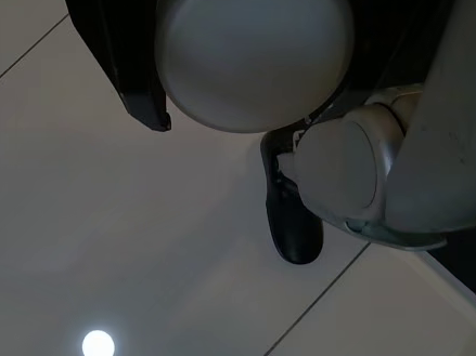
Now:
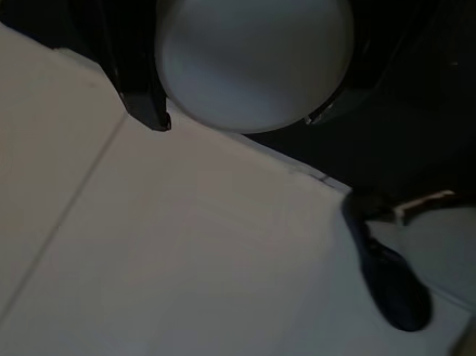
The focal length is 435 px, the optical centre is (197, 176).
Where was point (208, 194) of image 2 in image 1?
hidden
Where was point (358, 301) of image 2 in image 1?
[256, 225]
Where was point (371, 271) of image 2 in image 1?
[276, 201]
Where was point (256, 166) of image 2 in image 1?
hidden
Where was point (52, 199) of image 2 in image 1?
out of view
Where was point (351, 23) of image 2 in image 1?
on the gripper
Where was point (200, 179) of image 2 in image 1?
hidden
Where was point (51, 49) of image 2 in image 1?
out of view
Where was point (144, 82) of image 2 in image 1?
on the gripper
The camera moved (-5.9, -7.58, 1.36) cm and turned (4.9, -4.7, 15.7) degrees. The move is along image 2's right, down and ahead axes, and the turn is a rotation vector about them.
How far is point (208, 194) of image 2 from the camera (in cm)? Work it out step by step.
In image 1: hidden, so can't triangulate
Depth ≈ 60.4 cm
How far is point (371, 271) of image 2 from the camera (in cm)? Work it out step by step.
In image 1: (276, 201)
Lens distortion: small
Without the rotation = (276, 201) rotated by (-4.9, 4.7, -15.7) degrees = (323, 211)
Parallax in y = 211 - 271 = -60 px
Pixels from centre = 211 - 176 = 35 px
Depth = (focal length * move down - pixels from centre * move ahead) / parallax = (435 * (-7.58) - 35 * 1.36) / (-60) = (-3297.3 - 47.6) / (-60) = -3344.9 / (-60) = 55.7 cm
